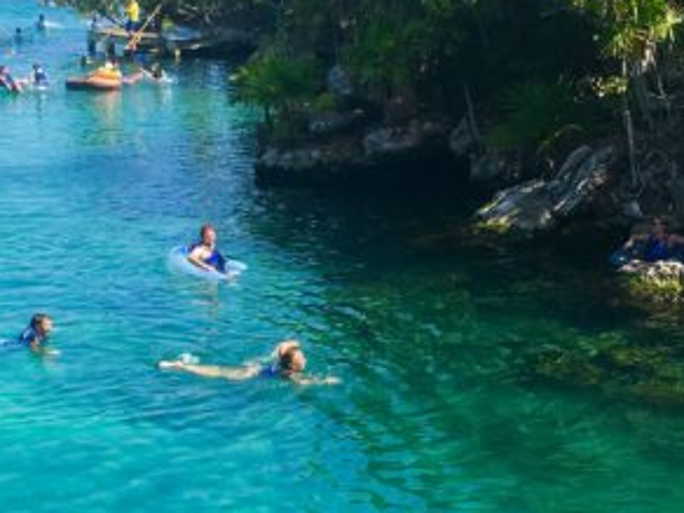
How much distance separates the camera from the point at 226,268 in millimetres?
29168

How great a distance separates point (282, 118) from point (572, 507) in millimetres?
25947

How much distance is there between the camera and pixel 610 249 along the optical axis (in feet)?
98.8

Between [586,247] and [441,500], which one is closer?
[441,500]

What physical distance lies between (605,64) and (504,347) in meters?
11.9

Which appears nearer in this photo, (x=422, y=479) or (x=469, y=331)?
(x=422, y=479)

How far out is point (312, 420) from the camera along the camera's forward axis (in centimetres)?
2092

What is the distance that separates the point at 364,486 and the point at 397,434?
198 cm

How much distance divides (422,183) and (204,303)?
12899 millimetres

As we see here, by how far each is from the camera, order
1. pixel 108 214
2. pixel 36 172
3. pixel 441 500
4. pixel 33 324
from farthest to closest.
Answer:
pixel 36 172
pixel 108 214
pixel 33 324
pixel 441 500

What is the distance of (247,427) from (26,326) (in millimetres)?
6806

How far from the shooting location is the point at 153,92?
201 feet

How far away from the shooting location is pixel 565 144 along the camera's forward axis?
34.7 metres

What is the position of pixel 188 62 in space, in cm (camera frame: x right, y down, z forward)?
(-815, -1029, 7334)

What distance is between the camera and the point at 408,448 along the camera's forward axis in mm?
19766

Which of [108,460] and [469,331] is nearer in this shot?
[108,460]

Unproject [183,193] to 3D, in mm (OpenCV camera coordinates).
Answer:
(-4468, -1778, 38923)

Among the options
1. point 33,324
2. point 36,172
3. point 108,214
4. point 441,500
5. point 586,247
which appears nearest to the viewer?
point 441,500

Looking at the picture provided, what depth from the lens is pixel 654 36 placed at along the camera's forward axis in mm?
28069

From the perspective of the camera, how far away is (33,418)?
68.9 feet

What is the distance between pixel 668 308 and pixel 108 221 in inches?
611

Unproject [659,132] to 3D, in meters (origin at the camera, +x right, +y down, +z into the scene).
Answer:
(7.10, -2.77, 31.22)

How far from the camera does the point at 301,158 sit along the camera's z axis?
40973mm
